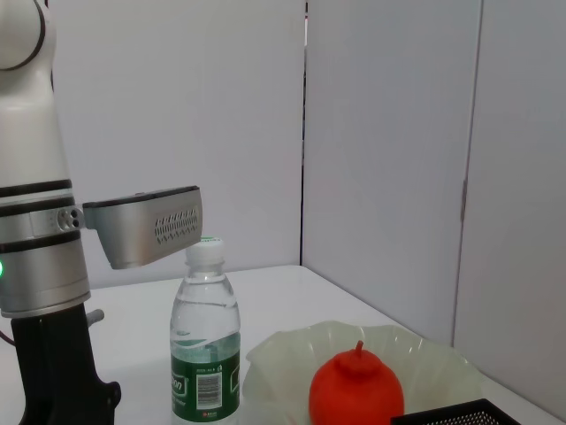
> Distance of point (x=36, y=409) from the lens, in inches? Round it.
Its depth is about 13 in.
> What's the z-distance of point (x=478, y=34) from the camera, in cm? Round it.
Point (x=478, y=34) sits about 57 cm away.
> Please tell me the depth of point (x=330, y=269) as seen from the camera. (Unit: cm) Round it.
The camera is 90 cm from point (x=330, y=269).
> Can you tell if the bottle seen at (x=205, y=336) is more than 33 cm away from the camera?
Yes
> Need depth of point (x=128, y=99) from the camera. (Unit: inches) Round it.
It's 32 in away.
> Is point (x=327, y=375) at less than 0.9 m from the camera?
Yes
